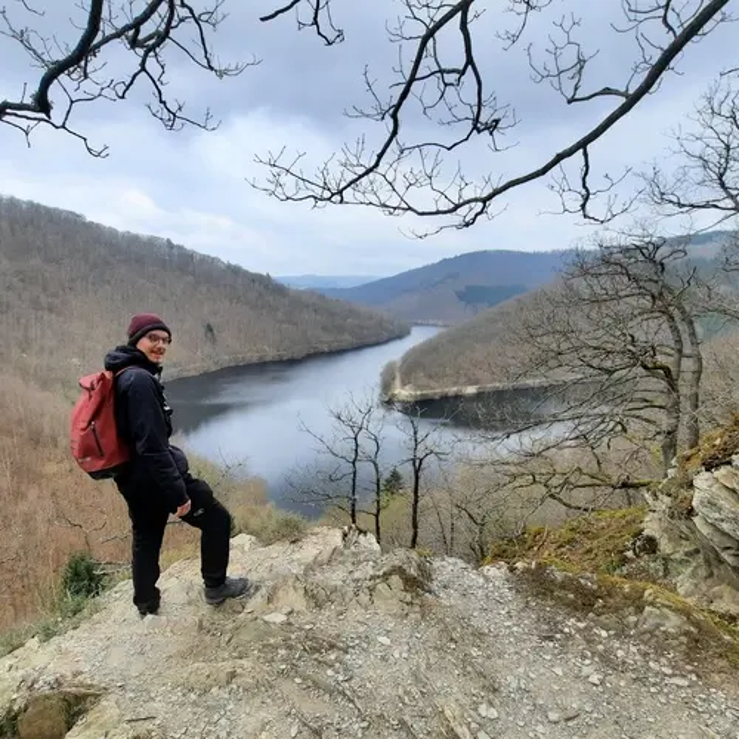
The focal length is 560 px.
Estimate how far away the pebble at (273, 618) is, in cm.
328.7
